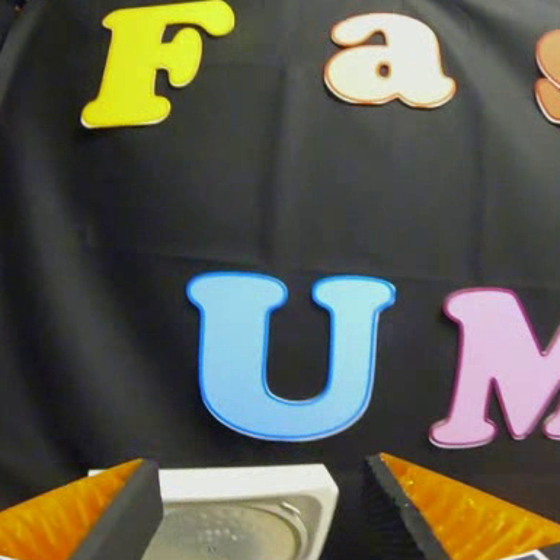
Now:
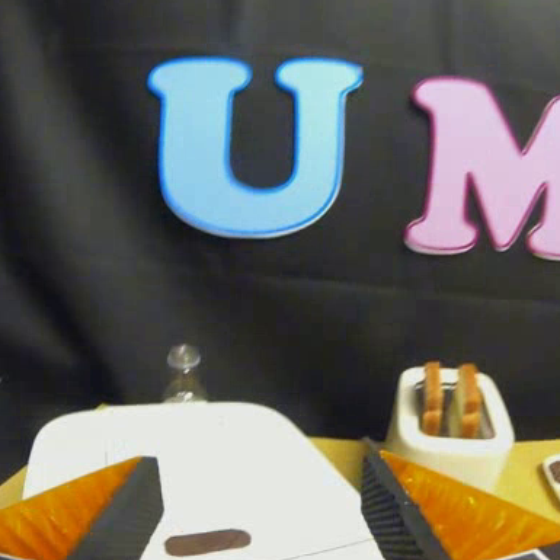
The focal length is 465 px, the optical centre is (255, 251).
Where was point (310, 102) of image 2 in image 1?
[345, 322]
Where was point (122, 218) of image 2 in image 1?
[161, 410]
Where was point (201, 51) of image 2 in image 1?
[239, 264]
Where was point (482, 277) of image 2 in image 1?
[499, 460]
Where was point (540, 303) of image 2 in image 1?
[552, 473]
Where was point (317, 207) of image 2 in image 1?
[348, 417]
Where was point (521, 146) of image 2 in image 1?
[543, 347]
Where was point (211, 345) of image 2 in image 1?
hidden
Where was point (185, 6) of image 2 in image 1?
[221, 208]
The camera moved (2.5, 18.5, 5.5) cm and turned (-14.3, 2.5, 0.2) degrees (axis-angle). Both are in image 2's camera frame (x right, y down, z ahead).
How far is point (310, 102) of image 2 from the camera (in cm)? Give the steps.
Same point in image 1: (345, 322)
Lens distortion: too large to triangulate
Depth ≈ 66.0 cm
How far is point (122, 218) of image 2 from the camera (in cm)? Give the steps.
Same point in image 1: (161, 410)
Lens distortion: too large to triangulate
Depth ≈ 72.1 cm
